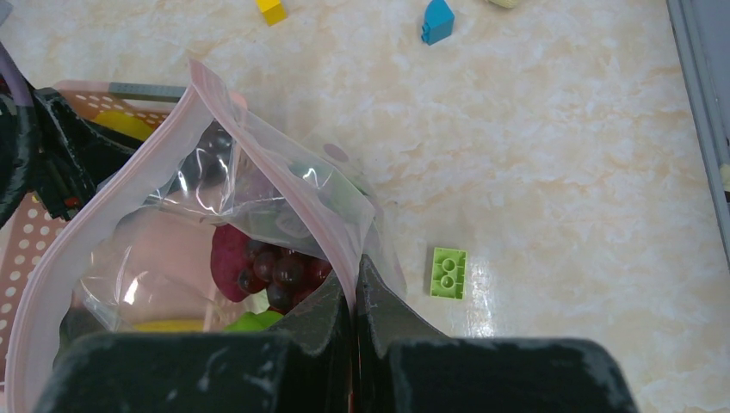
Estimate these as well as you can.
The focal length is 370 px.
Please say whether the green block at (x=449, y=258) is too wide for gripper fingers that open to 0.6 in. yes
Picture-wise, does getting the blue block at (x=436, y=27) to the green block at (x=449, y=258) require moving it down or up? down
